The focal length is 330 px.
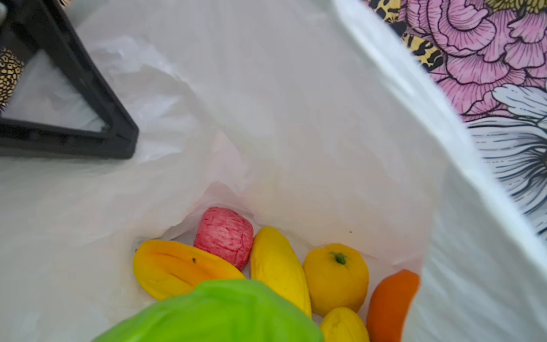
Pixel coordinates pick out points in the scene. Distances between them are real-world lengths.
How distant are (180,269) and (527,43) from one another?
1.589ft

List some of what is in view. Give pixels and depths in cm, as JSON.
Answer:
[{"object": "fruit", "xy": [336, 278], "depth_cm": 31.2}]

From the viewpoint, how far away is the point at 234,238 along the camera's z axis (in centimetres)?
33.3

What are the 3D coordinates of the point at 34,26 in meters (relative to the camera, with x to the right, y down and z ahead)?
(-0.082, -0.047, 0.102)

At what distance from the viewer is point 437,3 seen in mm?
526

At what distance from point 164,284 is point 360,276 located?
180mm

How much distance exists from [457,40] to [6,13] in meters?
0.551

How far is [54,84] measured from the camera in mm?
117

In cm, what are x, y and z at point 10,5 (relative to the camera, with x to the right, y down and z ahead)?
(-8.0, -4.8, 9.0)

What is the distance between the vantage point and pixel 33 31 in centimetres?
10.3

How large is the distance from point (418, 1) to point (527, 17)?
12.3cm

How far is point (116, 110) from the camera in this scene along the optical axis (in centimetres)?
13.0

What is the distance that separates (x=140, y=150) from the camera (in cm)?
16.4

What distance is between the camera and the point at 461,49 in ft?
1.721

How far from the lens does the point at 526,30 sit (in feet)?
1.596
